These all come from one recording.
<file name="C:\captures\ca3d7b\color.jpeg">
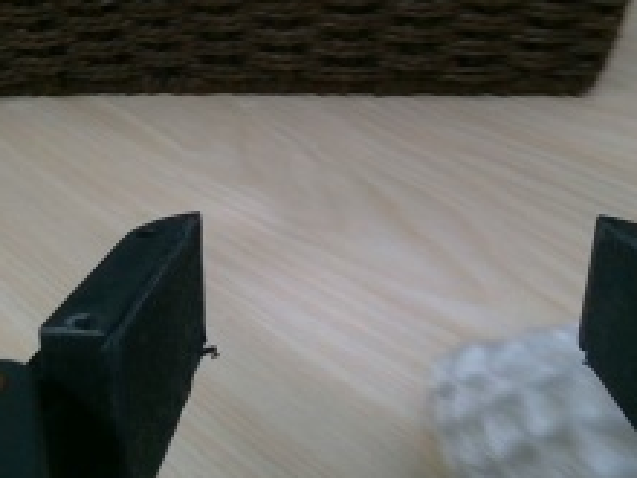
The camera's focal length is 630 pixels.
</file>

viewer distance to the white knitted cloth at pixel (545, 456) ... 15.3 centimeters
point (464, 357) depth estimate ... 18.7 centimeters
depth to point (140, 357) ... 7.4 centimeters
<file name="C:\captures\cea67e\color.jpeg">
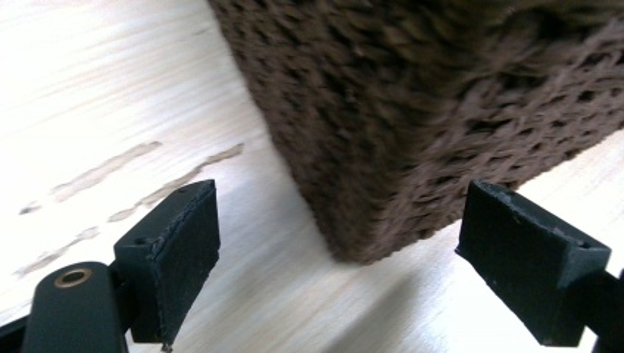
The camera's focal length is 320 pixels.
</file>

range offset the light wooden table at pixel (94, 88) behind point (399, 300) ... 4.0 centimeters
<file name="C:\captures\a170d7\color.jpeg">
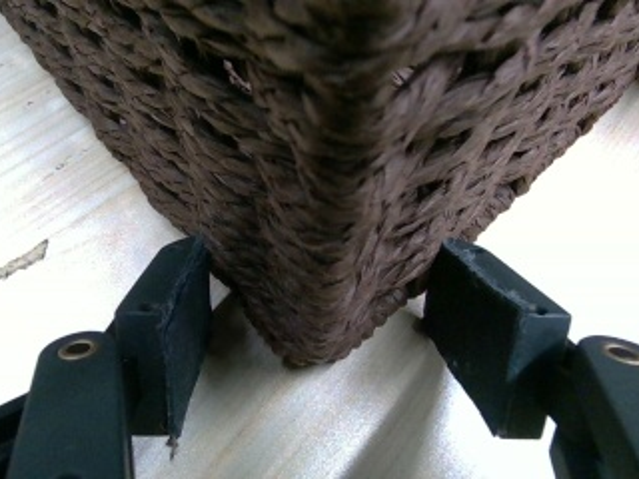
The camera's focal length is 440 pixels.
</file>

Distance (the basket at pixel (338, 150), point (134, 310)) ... 4.2 centimeters
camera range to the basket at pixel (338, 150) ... 4.3 centimeters
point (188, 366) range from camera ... 7.5 centimeters
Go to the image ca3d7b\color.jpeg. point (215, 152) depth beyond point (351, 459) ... 7.5 centimeters
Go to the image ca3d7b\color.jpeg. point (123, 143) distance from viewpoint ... 25.6 centimeters
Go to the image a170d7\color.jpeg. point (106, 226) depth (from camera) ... 11.9 centimeters
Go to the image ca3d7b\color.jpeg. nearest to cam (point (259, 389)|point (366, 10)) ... Point (259, 389)
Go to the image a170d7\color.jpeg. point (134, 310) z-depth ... 6.4 centimeters
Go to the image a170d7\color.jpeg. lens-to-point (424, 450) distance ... 9.7 centimeters
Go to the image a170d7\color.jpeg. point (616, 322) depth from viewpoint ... 11.7 centimeters
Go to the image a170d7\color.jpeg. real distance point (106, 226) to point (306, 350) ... 7.4 centimeters
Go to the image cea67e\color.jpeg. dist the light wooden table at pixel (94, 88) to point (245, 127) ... 7.9 centimeters
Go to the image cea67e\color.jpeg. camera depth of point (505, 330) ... 11.4 centimeters
